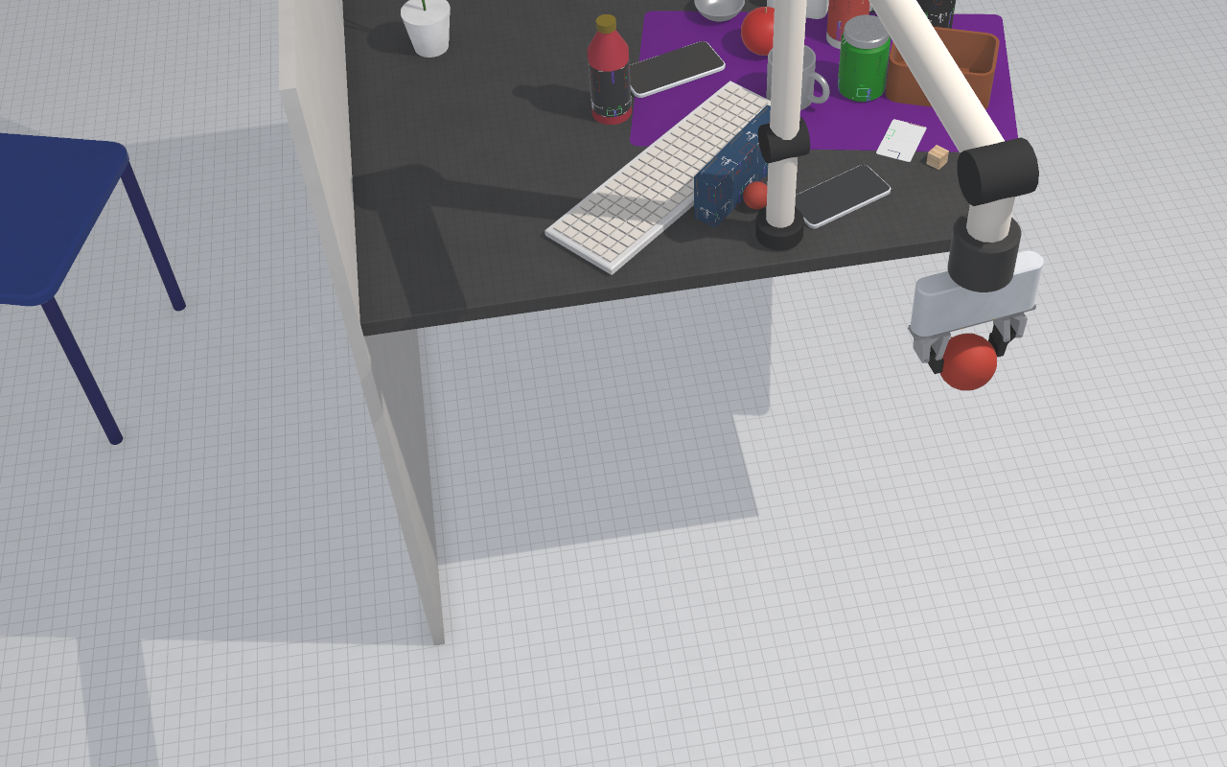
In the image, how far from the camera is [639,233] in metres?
2.164

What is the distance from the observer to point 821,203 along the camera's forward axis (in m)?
2.198

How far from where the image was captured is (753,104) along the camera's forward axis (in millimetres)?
2338

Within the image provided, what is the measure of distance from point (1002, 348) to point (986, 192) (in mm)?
251

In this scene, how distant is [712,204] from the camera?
2.155m

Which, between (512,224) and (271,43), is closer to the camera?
(512,224)

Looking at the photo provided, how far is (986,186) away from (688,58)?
1148 mm

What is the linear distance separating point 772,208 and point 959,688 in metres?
1.029

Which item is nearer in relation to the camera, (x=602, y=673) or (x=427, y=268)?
(x=427, y=268)

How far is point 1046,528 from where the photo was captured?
112.42 inches

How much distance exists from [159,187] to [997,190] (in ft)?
8.817

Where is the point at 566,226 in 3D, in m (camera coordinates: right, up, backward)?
(-0.069, 0.228, -2.181)

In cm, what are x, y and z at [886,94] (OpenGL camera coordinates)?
(43.0, 45.5, -235.6)

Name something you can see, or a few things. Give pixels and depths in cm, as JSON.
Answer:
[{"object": "jar", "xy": [864, 58], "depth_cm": 228.2}, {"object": "card", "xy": [901, 140], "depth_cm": 228.9}]

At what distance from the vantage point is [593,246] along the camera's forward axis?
84.69 inches

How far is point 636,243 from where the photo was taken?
7.073 ft

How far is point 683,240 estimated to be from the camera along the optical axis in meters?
2.175

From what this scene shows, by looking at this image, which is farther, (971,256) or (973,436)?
(973,436)
